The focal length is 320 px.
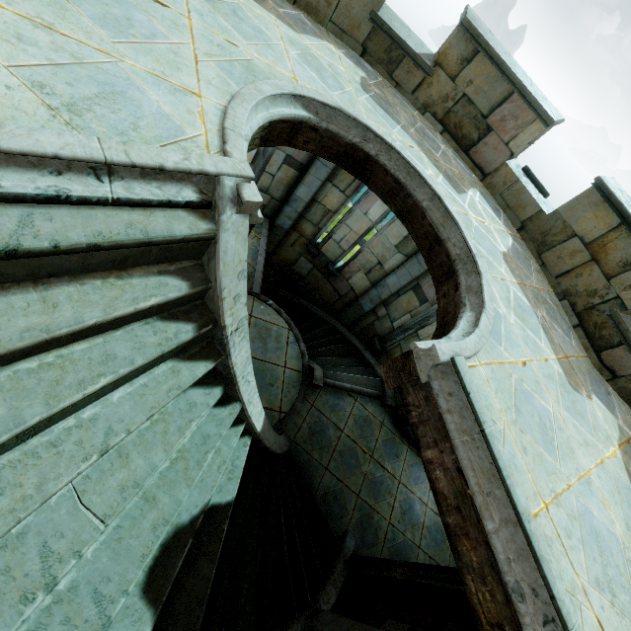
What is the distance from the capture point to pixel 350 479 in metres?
6.78

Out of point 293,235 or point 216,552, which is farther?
point 293,235

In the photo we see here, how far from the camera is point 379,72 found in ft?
20.1

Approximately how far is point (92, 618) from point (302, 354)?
578 centimetres

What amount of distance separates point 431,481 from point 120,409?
2.57 meters

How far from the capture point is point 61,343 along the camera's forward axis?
187 cm

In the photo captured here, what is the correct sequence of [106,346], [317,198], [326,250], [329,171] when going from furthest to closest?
[326,250] > [317,198] > [329,171] > [106,346]

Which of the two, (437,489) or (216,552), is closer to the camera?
(437,489)

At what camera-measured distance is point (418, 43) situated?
5.94 meters

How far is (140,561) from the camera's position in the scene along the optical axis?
228 cm

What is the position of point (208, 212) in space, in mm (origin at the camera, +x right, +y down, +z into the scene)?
(-771, -741, 2288)

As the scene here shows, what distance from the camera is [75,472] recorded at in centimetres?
190

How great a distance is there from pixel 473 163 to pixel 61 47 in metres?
6.79

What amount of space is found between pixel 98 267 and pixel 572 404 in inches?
200

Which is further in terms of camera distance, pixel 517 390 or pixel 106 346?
pixel 517 390

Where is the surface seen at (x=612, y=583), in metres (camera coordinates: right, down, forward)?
(2.49, 2.24, 2.63)

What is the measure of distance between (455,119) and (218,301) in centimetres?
649

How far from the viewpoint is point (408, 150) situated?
16.2 ft

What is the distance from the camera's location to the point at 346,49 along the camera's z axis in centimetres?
564

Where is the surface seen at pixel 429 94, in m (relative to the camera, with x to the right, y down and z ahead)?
(2.23, -4.33, 6.20)

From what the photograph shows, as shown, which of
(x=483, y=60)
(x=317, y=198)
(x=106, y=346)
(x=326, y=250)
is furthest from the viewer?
(x=326, y=250)

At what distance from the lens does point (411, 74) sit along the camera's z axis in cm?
606

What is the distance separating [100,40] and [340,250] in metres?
7.34
